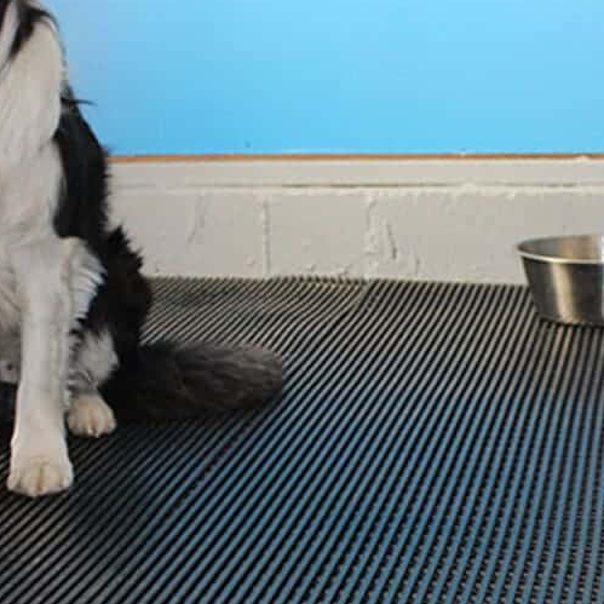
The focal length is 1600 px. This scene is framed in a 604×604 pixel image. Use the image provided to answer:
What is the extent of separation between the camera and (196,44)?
14.2ft

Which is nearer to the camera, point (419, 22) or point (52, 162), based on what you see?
point (52, 162)

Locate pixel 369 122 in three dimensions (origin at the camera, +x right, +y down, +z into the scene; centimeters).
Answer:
(18, -47, 426)

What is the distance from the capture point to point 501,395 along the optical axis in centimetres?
317

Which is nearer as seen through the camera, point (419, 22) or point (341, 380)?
point (341, 380)

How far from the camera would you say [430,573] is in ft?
7.54

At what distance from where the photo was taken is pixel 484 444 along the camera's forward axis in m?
2.86

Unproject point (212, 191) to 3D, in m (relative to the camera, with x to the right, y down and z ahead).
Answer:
(-0.24, -0.30, 4.35)

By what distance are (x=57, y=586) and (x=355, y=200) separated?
2141 millimetres

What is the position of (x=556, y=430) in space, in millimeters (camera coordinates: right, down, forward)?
(467, 236, 2933)

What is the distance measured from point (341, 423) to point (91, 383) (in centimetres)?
49

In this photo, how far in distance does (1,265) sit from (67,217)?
0.47ft

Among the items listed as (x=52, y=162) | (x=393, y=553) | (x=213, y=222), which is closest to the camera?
(x=393, y=553)

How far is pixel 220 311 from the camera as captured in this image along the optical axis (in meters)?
3.98

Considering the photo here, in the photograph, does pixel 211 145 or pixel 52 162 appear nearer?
pixel 52 162

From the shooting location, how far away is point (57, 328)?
9.44 ft

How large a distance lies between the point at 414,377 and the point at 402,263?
984 millimetres

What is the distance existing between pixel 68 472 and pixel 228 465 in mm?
279

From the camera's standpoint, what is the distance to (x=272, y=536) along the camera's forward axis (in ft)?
8.09

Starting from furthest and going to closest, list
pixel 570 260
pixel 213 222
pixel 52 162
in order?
pixel 213 222 > pixel 570 260 > pixel 52 162

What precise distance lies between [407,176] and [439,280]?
0.29 metres

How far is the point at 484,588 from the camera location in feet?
7.33

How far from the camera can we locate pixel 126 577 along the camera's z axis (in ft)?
7.62
